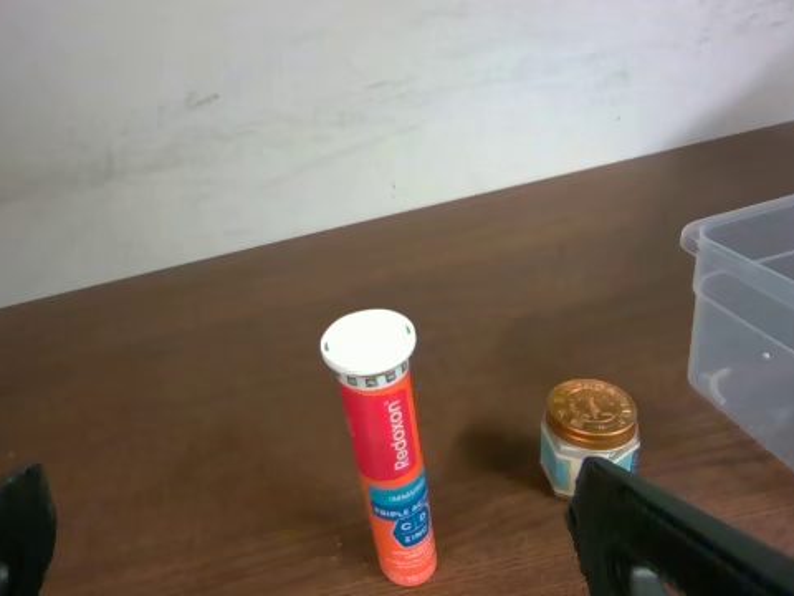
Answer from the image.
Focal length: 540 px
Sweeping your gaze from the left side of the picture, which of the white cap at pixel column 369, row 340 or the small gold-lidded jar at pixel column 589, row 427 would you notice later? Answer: The small gold-lidded jar
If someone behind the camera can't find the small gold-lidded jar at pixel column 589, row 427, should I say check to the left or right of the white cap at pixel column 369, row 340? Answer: Right
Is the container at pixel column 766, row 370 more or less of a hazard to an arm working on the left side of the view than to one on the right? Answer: Less
